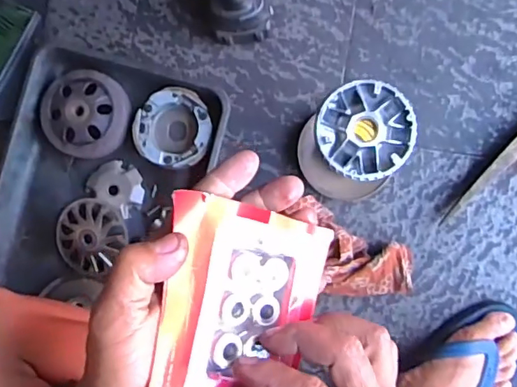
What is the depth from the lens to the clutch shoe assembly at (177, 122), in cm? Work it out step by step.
Edge pixels: (171, 86), (171, 169)
Actual span across the line of sight: about 11.2 cm
Apparent span = 169 - 86 = 83 px
Focal length: about 510 px
Distance = focal length * actual span / apparent span = 510 * 11.2 / 83 = 68.8 cm
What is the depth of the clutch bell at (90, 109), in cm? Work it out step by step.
Edge pixels: (39, 114), (131, 114)
Actual span across the line of sight: about 12.4 cm
Apparent span = 131 - 39 = 92 px
Distance = focal length * actual span / apparent span = 510 * 12.4 / 92 = 68.7 cm
